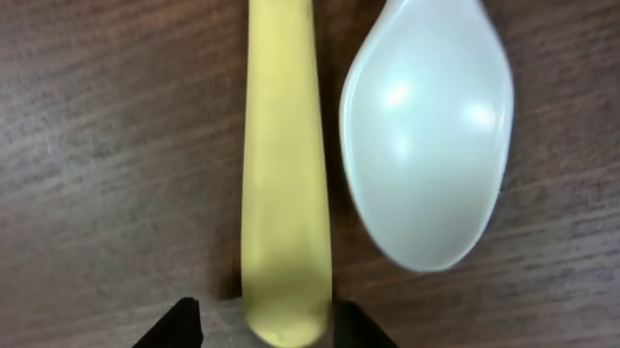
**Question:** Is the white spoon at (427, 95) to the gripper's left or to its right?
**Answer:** Right

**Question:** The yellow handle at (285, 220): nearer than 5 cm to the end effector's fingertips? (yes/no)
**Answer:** Yes

